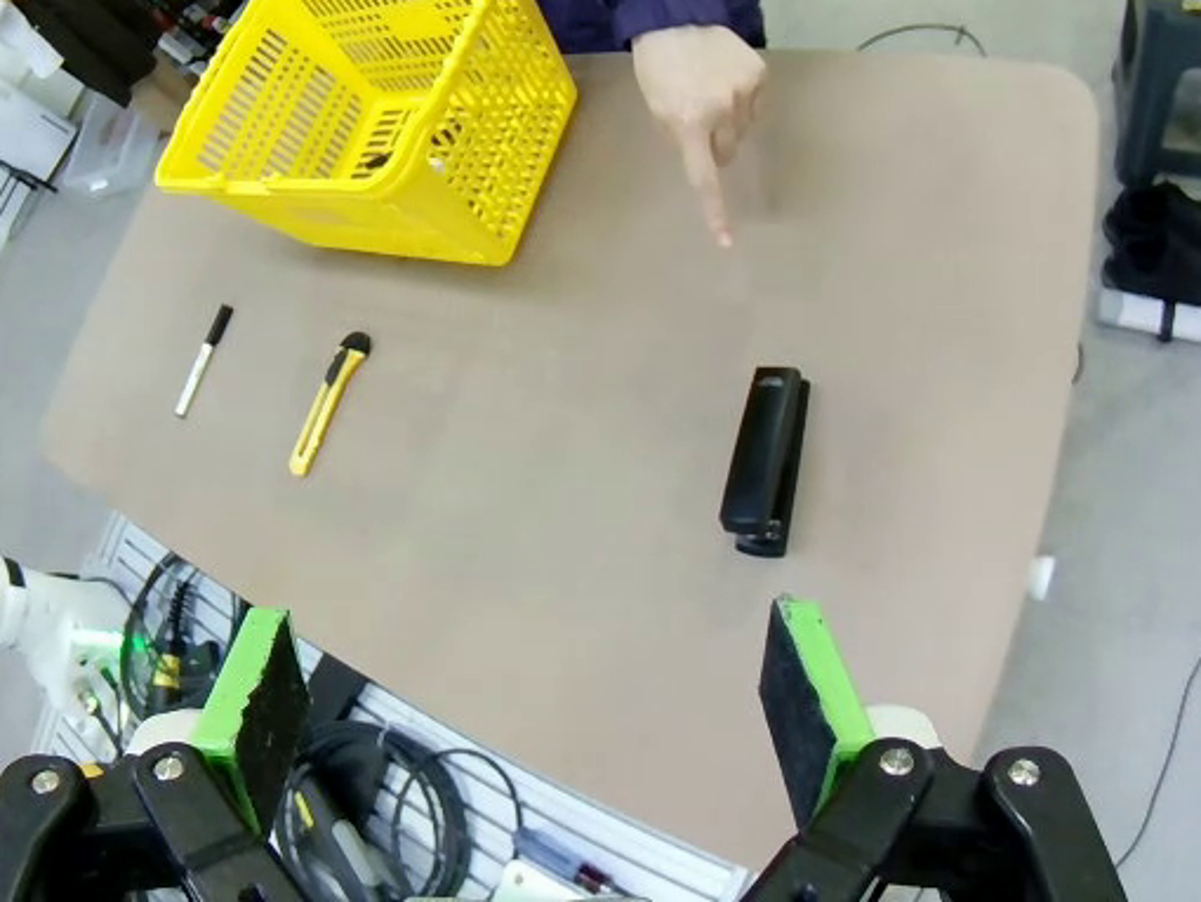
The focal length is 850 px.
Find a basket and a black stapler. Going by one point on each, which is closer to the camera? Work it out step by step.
Basket: pixel (382, 107), depth ≈ 90.9 cm
Black stapler: pixel (768, 448), depth ≈ 50.3 cm
Depths: 50.3 < 90.9
Answer: black stapler
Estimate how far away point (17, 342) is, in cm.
334.1
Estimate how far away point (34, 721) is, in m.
2.337
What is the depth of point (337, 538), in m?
0.719
